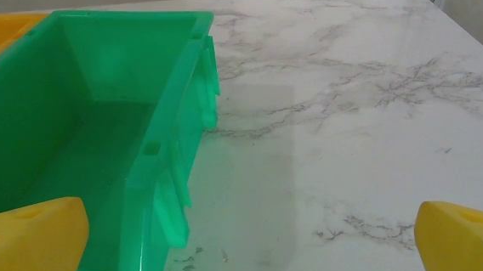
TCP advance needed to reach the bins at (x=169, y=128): 2.3 inches
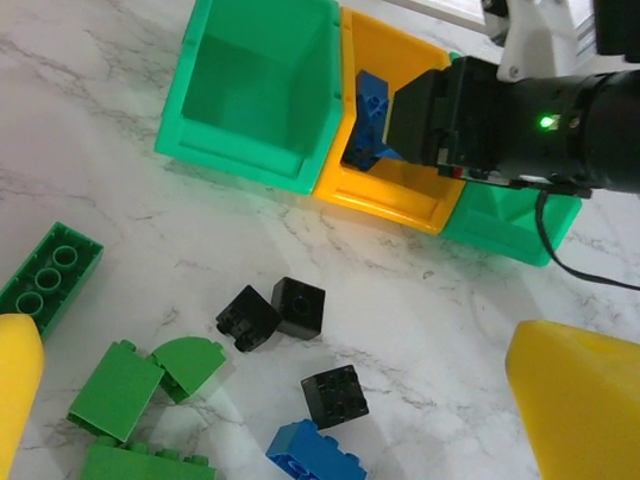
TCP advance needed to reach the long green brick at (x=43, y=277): 5.2 inches
